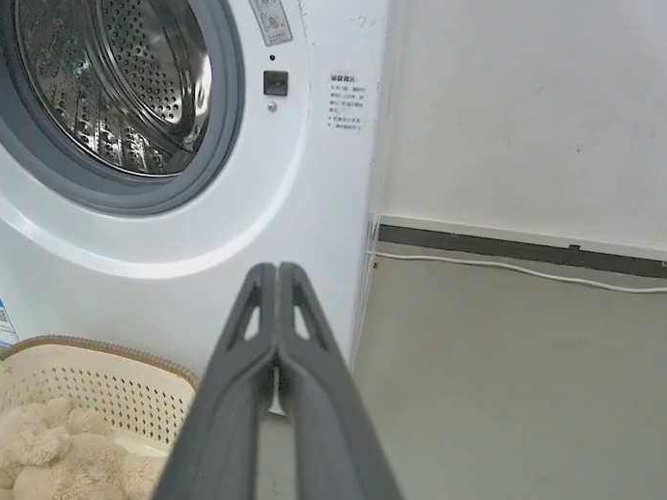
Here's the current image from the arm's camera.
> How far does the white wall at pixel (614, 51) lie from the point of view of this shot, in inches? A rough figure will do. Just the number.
33
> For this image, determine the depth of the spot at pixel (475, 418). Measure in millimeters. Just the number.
732
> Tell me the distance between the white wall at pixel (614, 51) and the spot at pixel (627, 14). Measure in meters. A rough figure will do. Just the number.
0.06
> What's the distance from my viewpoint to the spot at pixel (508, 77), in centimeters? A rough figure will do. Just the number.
89
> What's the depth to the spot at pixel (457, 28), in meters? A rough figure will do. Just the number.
0.86
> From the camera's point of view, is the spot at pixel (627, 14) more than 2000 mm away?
Nope.
